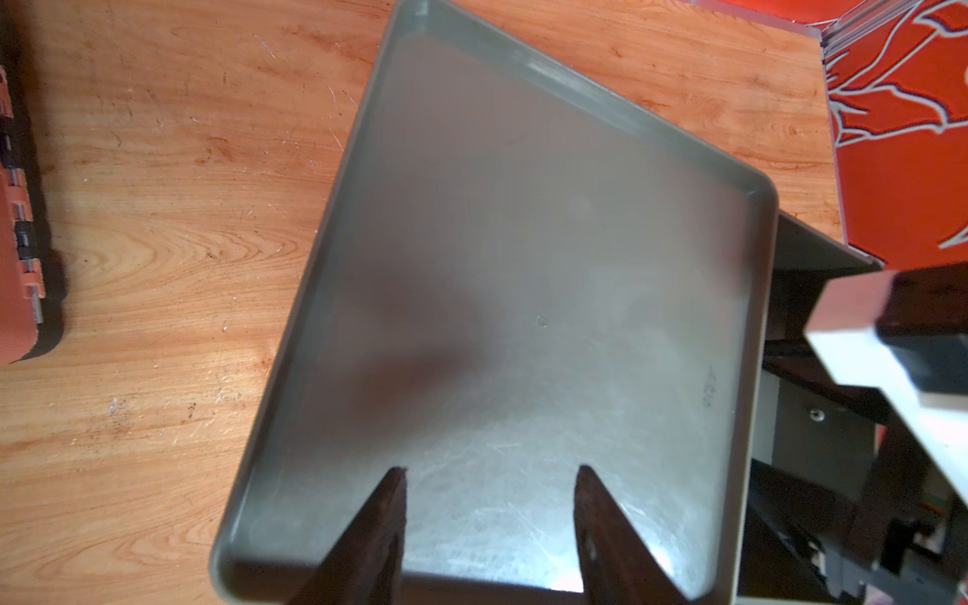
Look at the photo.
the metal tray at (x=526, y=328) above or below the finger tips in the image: above
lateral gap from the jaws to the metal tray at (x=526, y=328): right 1.6 cm
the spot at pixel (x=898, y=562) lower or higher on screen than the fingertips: lower
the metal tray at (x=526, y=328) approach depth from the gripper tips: 5.7 cm
